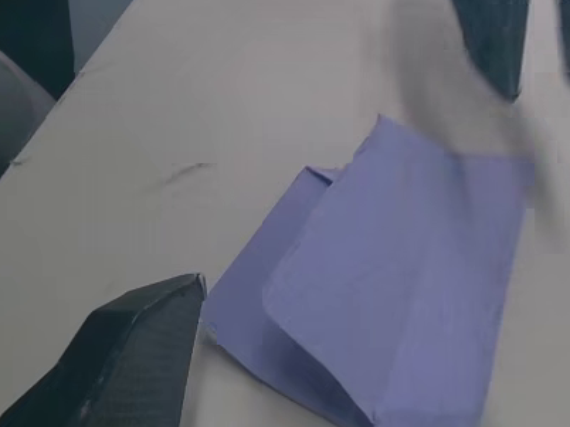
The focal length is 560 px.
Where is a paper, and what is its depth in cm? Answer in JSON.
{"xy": [379, 265], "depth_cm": 15.6}
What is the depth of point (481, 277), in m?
0.171
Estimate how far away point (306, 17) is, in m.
0.228
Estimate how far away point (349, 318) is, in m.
0.142
